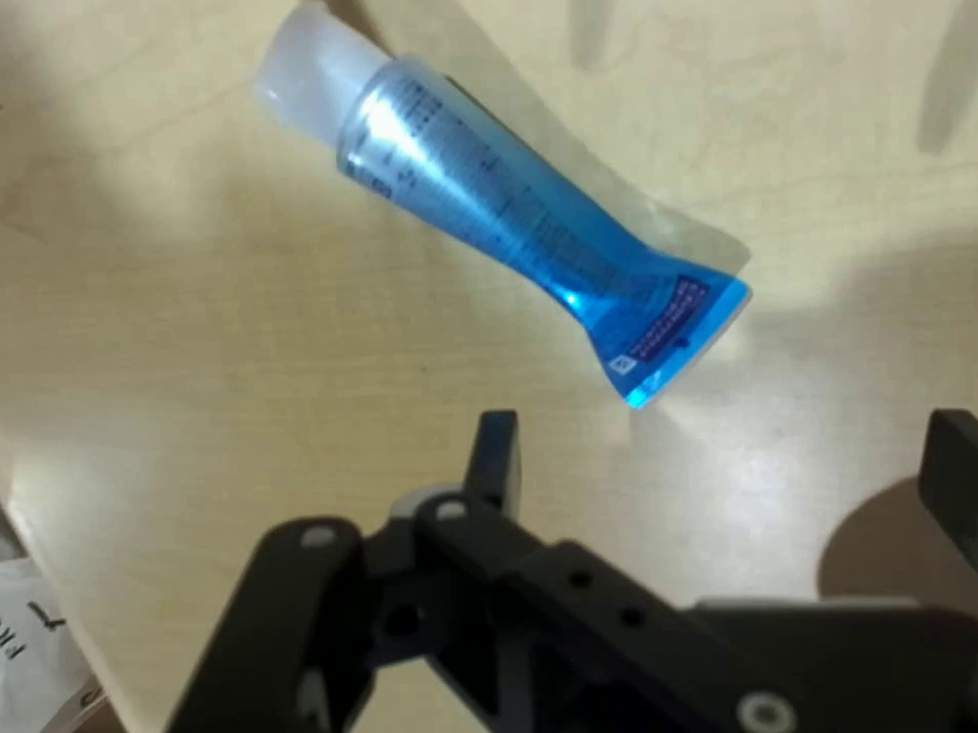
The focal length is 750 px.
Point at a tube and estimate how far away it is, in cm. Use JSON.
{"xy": [429, 152], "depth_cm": 20.3}
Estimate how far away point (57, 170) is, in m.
0.28
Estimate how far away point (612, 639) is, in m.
0.08
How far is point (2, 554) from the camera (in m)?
0.40
